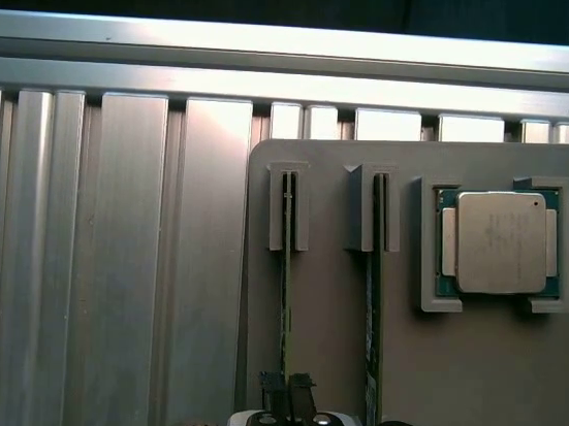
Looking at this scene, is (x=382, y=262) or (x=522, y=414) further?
(x=522, y=414)

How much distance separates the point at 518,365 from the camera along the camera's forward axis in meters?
0.184

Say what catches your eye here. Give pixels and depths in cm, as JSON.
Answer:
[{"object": "ram", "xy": [287, 274], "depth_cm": 15.7}, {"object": "square silver processor", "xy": [500, 241], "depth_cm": 17.2}, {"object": "grey holder", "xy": [335, 327], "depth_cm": 18.1}]

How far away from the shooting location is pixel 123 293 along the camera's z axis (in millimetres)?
184

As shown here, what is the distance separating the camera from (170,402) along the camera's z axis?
18.1 cm

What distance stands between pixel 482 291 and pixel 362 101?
0.328 ft

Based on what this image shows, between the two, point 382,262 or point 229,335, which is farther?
point 229,335

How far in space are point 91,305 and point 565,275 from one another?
0.689 feet

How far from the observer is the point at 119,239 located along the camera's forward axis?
0.610ft

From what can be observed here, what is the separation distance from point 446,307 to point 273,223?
0.269 feet

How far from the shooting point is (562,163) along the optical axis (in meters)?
0.192

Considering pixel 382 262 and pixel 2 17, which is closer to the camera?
pixel 382 262

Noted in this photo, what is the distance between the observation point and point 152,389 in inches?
7.15

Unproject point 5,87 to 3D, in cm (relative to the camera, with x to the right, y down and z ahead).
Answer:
(-13.3, -6.0, 18.8)

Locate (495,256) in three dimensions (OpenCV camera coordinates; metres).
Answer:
(0.088, 0.018, 0.172)

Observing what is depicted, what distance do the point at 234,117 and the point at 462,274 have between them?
0.400ft

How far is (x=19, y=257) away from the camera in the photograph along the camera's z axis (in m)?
0.183

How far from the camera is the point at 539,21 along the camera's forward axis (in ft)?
3.717
